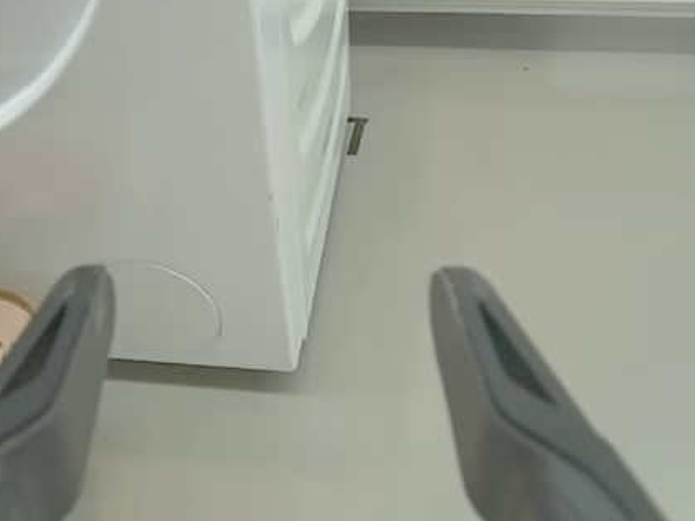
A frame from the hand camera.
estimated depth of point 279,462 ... 61.7 cm
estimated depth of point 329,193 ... 82.7 cm
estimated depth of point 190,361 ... 65.6 cm
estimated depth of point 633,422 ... 63.9 cm
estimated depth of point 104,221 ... 56.9 cm
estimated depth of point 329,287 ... 77.9 cm
